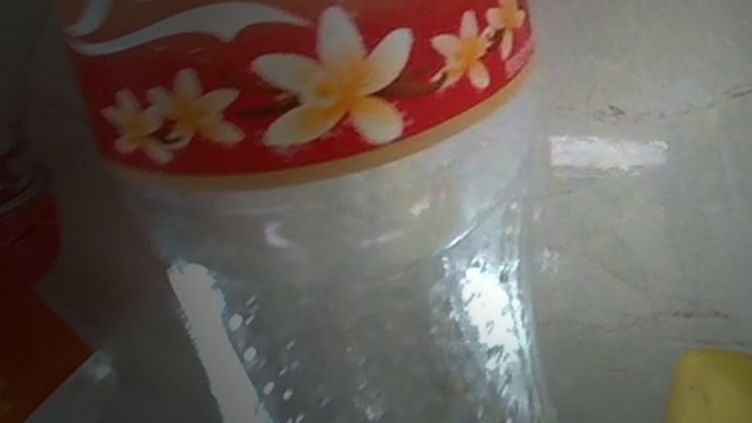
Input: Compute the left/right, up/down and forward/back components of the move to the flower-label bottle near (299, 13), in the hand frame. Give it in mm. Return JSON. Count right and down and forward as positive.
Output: {"right_mm": -3, "down_mm": -44, "forward_mm": 9}
